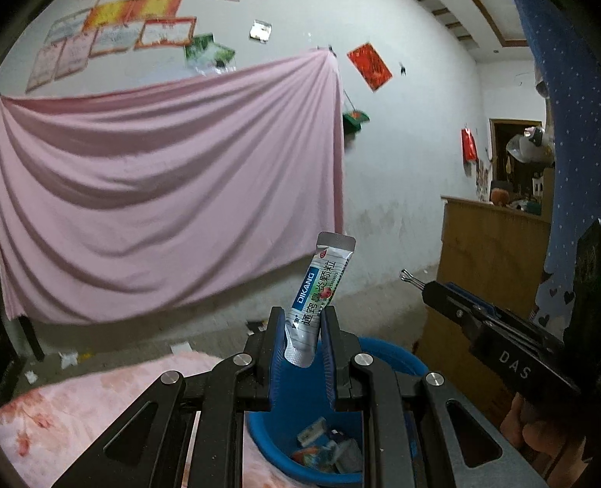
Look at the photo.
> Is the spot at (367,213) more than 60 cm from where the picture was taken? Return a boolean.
True
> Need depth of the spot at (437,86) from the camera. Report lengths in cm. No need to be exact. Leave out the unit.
161
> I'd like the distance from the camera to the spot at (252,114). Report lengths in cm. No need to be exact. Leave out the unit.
92
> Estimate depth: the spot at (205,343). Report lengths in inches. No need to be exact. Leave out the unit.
39
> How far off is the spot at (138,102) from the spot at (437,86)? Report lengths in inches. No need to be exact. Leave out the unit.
93
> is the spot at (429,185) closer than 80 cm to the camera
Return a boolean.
False
